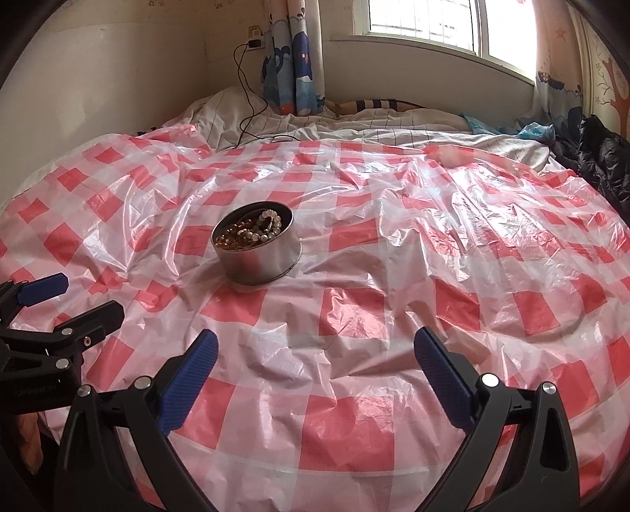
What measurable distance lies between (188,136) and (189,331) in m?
0.64

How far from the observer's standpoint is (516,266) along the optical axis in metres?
0.23

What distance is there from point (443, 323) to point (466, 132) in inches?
36.86

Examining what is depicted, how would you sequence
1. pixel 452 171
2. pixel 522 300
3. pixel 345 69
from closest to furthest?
pixel 522 300 < pixel 452 171 < pixel 345 69

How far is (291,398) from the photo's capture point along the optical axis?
14.7 centimetres

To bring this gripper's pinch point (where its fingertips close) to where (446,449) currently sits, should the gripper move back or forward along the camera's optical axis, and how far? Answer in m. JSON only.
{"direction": "back", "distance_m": 0.029}

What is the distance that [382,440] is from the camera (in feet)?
0.37

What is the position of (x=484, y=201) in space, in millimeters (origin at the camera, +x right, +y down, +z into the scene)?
(303, -113, 351)

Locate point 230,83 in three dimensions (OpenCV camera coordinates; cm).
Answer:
(-41.2, -86.5, 86.4)

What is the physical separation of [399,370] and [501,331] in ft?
0.40

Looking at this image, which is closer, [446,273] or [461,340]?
[461,340]

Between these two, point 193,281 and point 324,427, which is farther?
point 193,281

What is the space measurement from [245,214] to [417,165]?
0.40 meters

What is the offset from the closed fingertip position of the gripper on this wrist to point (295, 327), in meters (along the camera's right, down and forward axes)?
(-0.018, 0.016, 0.068)

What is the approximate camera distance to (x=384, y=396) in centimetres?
13.9

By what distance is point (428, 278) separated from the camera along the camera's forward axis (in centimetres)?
21.3

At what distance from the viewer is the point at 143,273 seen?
0.26m

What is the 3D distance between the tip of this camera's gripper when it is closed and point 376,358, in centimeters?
6.5

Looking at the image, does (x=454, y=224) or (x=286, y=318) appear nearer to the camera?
(x=286, y=318)

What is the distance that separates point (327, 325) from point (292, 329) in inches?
1.16

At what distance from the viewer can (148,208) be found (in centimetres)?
35.7

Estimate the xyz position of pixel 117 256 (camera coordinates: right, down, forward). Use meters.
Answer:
(-0.303, -0.012, 0.276)

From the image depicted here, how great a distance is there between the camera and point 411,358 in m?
0.16

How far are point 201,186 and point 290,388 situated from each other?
39.7 centimetres

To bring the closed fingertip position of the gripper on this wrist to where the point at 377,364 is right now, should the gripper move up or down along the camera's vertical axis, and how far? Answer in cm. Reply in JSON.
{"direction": "down", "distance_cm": 3.6}

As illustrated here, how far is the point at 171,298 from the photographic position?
23.2cm

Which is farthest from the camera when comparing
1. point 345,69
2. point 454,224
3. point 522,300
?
point 345,69
